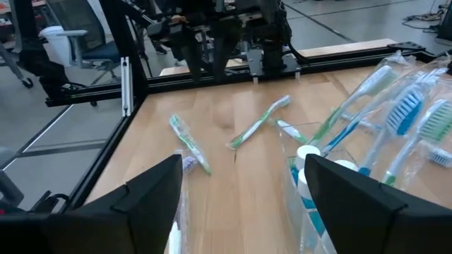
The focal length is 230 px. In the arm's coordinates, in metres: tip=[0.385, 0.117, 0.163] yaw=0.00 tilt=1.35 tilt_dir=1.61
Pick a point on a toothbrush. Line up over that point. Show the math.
Toothbrush: at (283, 101)
Where the gripper would land: below the image
Gap right in the image ~ 0.088 m
Gap up in the image ~ 0.350 m
Image right, in the arm's axes = (cos(yaw), sin(yaw)) = (cos(0.00), sin(0.00)) = (1.000, 0.000)
Image up, in the arm's axes = (-sin(yaw), cos(yaw)) = (0.000, 1.000)
Move = gap right * image right + gap up * image up = 0.088 * (1.000, 0.000) + 0.350 * (0.000, 1.000) = (0.088, 0.350) m
New position = tip + move = (0.385, 0.117) + (0.088, 0.350) = (0.473, 0.467) m
Length of the move = sqrt(0.088**2 + 0.350**2) = 0.361 m
Lined up before the move (within 0.02 m)? 0.361 >= 0.02, so no
